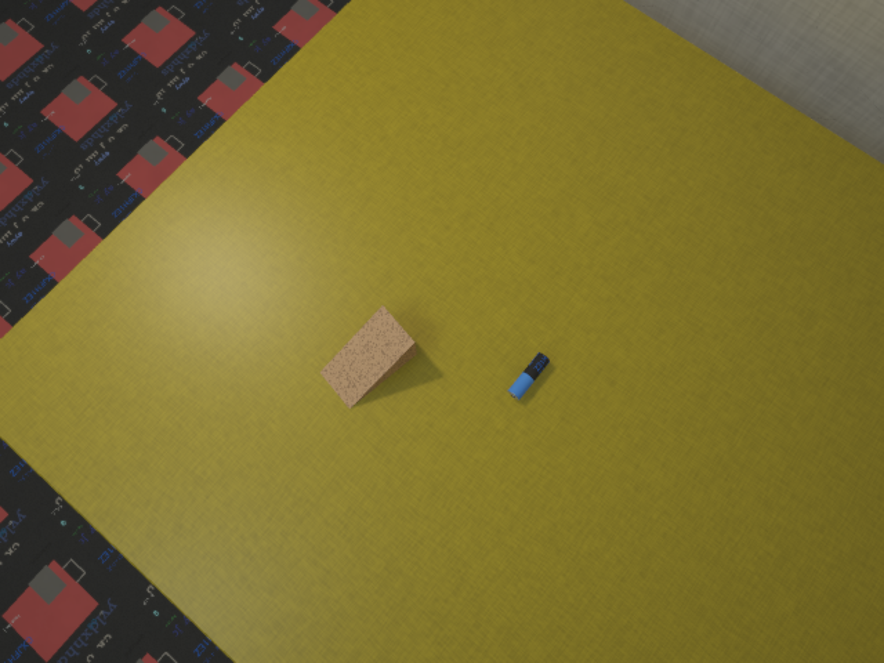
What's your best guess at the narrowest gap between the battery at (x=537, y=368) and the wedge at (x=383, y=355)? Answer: approx. 97 millimetres
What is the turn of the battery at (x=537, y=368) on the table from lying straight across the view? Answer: approx. 51 degrees
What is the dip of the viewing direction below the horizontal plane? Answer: approx. 74 degrees
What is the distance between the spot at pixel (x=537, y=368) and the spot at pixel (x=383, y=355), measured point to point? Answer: approx. 150 millimetres
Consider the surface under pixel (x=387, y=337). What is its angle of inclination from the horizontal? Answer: approx. 28 degrees
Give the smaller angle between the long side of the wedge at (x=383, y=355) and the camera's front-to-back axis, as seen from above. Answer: approx. 50 degrees
